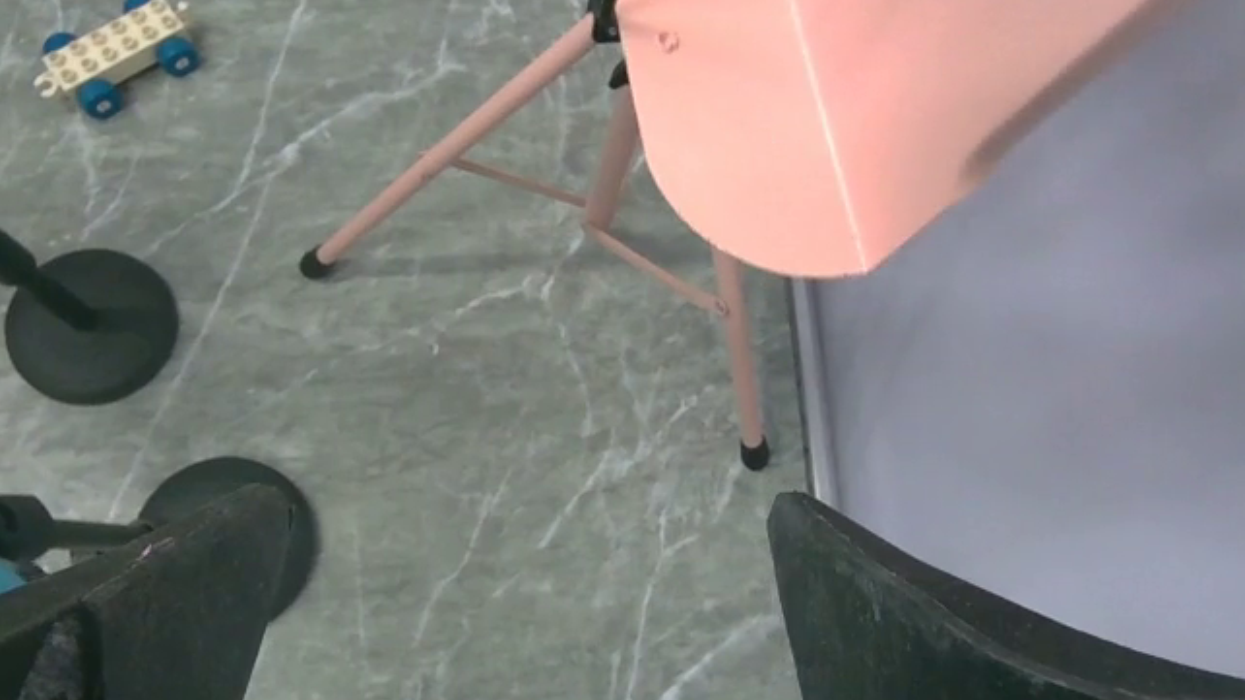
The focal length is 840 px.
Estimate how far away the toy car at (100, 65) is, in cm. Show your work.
Real size ≈ 11.9 cm
Opposite edges: (40, 95), (191, 20)
Apparent size = √((191 − 40)² + (95 − 20)²) = 169 px
Depth = focal length × real size / apparent size = 840 × 11.9 / 169 = 59.1 cm
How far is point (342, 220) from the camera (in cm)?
61.5
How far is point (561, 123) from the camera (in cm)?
65.0
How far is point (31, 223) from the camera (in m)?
0.592
